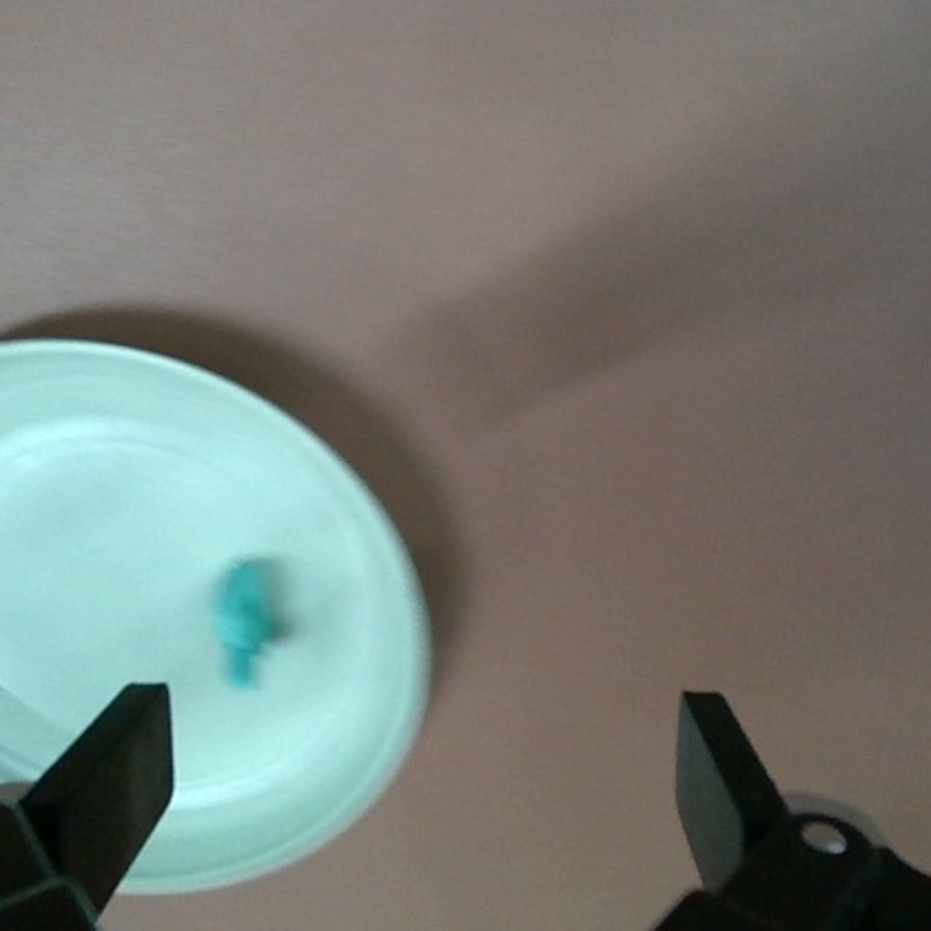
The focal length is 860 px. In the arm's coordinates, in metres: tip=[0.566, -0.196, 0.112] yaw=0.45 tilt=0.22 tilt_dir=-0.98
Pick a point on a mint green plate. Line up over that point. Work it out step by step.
Mint green plate: pixel (9, 537)
Going straight down, the gripper lands at: (437, 489)
Error right in the image ≈ -0.139 m
Error up in the image ≈ -0.011 m
Image right, in the arm's axes = (cos(yaw), sin(yaw)) = (cos(0.45), sin(0.45)) = (0.900, 0.435)
Image up, in the arm's axes = (-sin(yaw), cos(yaw)) = (-0.435, 0.900)
Move = error right × image right + error up × image up = -0.139 × (0.900, 0.435) + (-0.011) × (-0.435, 0.900) = (-0.120, -0.070) m
Goal = tip + move = (0.566, -0.196) + (-0.120, -0.070) = (0.446, -0.266) m
Length of the move = √((-0.120)² + (-0.070)²) = 0.139 m
Lined up before moving (within 0.02 m)? 0.139 ≥ 0.02, so no
